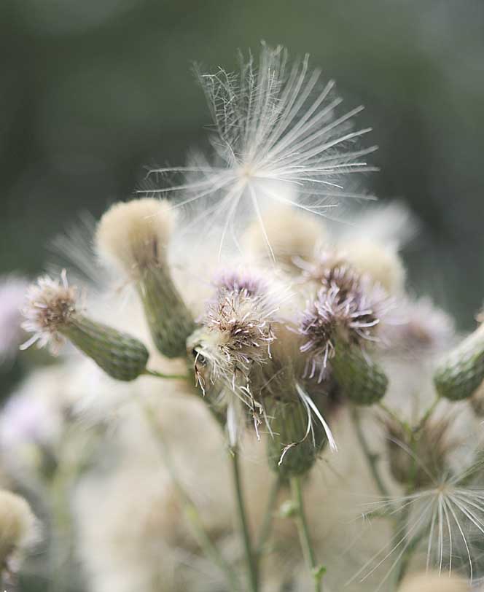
width (the pale cream seed head located at (135, 235)) = 0.012m.
width of the fluffy white pappus located at (269, 144) in scene = 0.026m.
estimated depth of the fluffy white pappus located at (269, 144) = 0.155m.
the purple thistle floret located at (339, 318) end-to-end length = 0.015m.
